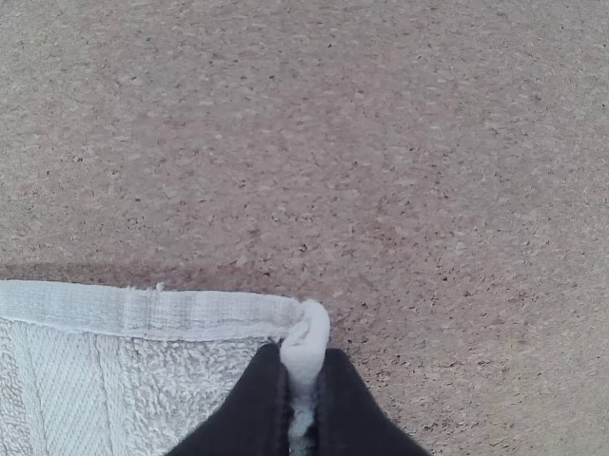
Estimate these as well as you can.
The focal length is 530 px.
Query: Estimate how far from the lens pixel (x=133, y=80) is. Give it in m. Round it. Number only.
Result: 0.10
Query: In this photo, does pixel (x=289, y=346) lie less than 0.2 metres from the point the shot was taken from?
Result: Yes
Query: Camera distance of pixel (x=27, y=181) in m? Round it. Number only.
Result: 0.10
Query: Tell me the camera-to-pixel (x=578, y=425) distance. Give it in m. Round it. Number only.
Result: 0.11
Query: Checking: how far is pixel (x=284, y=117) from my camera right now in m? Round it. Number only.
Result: 0.11
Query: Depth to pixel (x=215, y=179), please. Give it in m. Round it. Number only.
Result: 0.11
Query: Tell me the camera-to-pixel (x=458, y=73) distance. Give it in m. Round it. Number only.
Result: 0.11
